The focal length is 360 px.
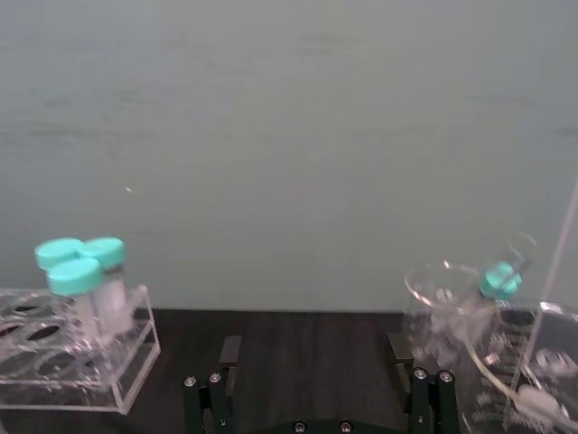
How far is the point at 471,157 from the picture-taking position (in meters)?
0.63

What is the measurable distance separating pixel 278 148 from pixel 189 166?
0.543 ft

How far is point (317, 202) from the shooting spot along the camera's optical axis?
0.67 metres

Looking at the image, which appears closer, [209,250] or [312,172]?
[312,172]

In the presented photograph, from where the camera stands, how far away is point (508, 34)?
552 mm

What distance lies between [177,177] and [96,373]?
1.393 ft

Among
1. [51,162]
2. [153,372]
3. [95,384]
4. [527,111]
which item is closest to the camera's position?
[95,384]

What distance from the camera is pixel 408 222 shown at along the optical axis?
0.68 m

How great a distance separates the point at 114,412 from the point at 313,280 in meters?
0.48

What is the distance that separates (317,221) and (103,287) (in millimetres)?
453

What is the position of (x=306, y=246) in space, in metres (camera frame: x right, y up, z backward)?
(0.036, -0.056, -0.702)

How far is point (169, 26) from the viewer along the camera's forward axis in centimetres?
55.4

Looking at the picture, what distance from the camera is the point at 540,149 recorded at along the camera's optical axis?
625mm

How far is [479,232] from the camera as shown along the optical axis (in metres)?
0.69

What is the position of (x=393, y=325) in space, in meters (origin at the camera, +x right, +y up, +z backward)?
(0.115, -0.117, -0.388)

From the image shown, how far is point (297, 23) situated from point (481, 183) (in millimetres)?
429

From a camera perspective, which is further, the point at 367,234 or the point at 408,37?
the point at 367,234

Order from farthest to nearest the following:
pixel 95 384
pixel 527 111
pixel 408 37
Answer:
pixel 527 111 → pixel 408 37 → pixel 95 384

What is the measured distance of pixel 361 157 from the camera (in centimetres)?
63.3

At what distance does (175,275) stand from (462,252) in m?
0.58

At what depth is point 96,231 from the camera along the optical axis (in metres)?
0.70

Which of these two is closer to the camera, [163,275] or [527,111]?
[527,111]

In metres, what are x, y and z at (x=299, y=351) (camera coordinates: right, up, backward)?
(0.011, -0.133, -0.353)
